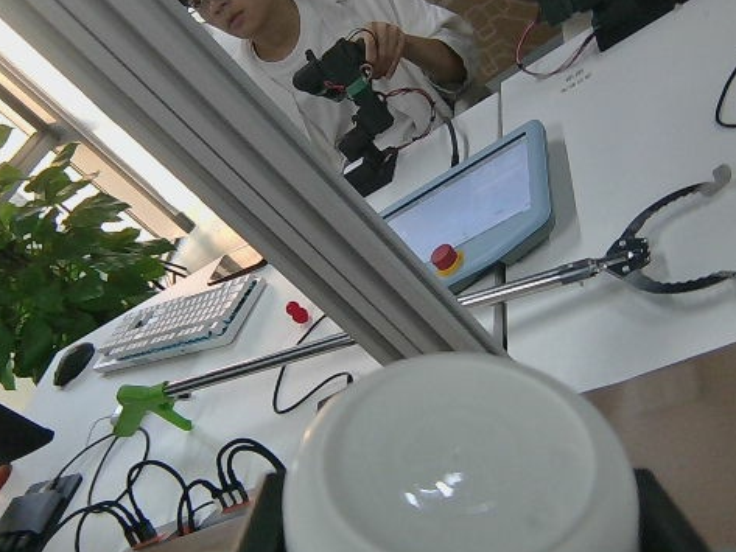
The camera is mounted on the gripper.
(1) Tell me if the spot at pixel (x=81, y=56) is nearer to the camera than 680 mm.
Solution: Yes
(2) How far are the spot at pixel (x=280, y=227) and the spot at pixel (x=341, y=129) from each other? A rough figure will do.
Solution: 1159 mm
(3) How do the spot at pixel (x=105, y=515) and the spot at pixel (x=697, y=347) compare, which is closer to the camera?
Solution: The spot at pixel (x=697, y=347)
(4) What's the camera depth reading for the spot at pixel (x=280, y=227)? A rough figure will do.
Solution: 401 mm
